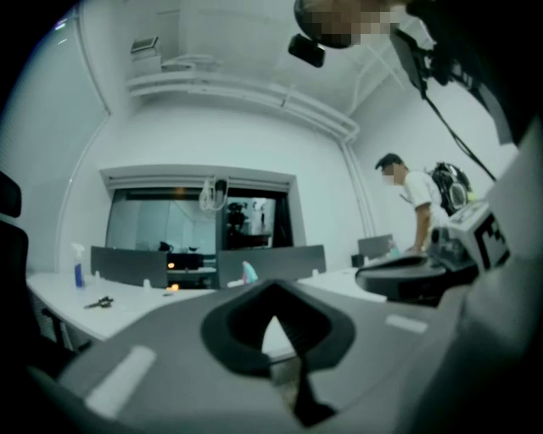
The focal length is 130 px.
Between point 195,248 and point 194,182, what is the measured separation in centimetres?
72.6

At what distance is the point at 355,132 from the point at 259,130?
5.279ft

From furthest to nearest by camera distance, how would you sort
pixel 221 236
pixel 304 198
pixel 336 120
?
pixel 336 120
pixel 304 198
pixel 221 236

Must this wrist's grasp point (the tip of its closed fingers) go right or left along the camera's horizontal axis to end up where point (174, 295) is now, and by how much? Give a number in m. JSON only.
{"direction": "left", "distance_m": 0.560}

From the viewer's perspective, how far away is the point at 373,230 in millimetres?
1538

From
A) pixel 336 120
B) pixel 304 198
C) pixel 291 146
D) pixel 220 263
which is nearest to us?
pixel 220 263

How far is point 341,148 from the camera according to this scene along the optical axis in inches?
76.76

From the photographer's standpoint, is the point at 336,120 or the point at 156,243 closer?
the point at 156,243

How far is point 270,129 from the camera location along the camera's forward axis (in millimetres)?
1468

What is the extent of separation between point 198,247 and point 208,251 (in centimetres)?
12.5

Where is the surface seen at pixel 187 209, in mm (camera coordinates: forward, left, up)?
(1368, 1035, 94)

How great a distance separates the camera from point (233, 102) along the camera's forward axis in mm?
1377

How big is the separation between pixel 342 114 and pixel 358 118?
2.025ft

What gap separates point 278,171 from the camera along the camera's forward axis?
50.92 inches

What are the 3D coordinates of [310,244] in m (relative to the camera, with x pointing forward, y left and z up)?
(1.178, -0.364, -0.260)

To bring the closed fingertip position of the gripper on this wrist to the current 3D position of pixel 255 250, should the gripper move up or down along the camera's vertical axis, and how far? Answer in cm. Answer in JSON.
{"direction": "down", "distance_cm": 16.7}

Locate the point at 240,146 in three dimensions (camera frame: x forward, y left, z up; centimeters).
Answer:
(122.6, 34.3, 75.9)

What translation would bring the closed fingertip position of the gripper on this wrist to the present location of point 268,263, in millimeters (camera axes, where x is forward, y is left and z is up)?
(724, 37, -257)

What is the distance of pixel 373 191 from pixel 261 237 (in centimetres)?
184.4

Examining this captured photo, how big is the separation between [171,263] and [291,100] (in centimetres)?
260.1

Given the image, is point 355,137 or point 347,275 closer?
point 347,275

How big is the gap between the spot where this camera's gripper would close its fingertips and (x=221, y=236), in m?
1.15

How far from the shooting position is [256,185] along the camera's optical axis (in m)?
1.36

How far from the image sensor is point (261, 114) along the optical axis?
5.014 feet

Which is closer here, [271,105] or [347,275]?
[347,275]

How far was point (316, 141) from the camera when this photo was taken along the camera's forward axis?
5.713ft

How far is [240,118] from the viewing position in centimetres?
136.3
